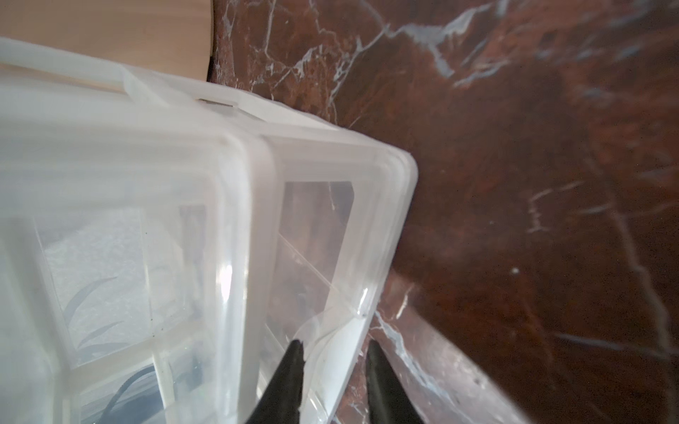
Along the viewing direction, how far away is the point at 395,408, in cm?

Around 6.2 centimeters

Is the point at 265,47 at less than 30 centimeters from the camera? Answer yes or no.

Yes

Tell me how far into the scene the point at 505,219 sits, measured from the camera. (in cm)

Around 7.8 centimeters

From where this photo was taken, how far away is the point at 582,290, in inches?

Around 2.6 inches

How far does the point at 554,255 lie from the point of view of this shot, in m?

Around 0.069 meters

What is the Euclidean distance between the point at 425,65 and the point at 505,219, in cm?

Around 6.0 centimeters

